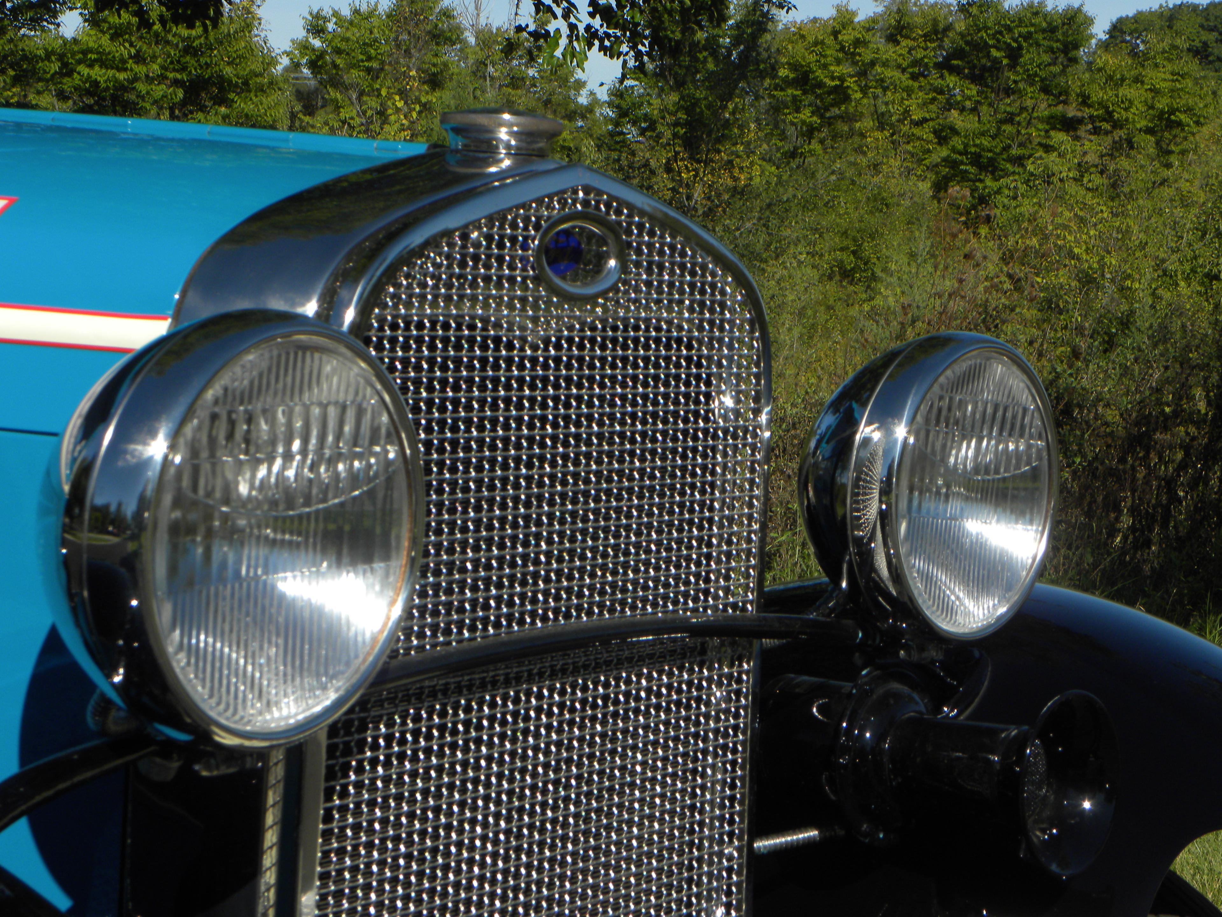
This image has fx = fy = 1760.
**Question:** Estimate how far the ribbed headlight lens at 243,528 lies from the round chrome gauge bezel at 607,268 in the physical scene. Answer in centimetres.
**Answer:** Around 31.8 centimetres.

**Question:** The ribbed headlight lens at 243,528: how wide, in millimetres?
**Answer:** Maybe 222 millimetres.

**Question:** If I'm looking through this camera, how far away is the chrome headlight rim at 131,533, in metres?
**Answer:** That's 0.875 metres.

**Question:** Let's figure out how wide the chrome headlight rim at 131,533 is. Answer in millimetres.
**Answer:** Roughly 206 millimetres.

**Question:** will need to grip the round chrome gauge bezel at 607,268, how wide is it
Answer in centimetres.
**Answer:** 5.9 centimetres or so.

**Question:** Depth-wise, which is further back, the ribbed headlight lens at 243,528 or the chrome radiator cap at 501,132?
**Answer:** It would be the chrome radiator cap.

